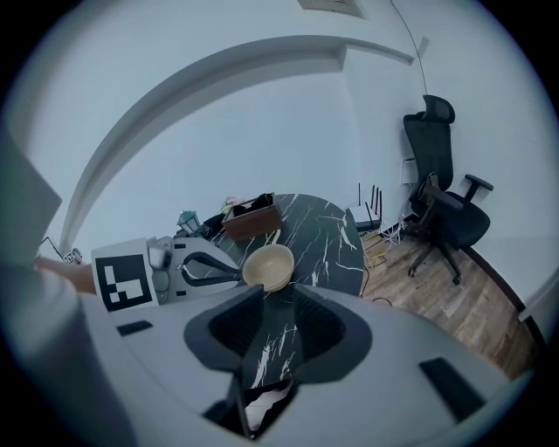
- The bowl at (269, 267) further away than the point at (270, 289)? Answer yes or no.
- yes
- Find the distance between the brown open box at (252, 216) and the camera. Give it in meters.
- Somewhere near 0.425 m.
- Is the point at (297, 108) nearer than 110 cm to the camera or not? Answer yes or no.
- yes
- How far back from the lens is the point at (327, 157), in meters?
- Roughly 0.721 m.
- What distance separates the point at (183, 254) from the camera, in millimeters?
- 156 mm.
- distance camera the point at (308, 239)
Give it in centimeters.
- It's roughly 37.4 cm from the lens.
